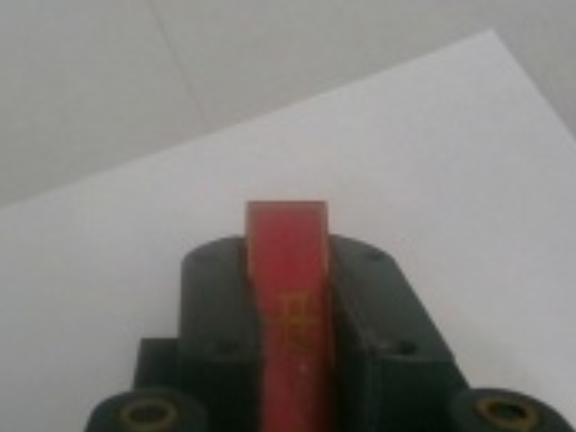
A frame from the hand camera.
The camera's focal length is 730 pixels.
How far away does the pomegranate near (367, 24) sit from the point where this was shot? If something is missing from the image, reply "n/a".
n/a
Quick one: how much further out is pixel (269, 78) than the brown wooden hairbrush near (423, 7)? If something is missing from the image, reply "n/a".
n/a
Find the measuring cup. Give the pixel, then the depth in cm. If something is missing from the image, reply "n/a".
n/a
Point to the white paper sheet, then give the depth in cm. If something is missing from the image, reply "n/a".
(15, 313), 13.4 cm
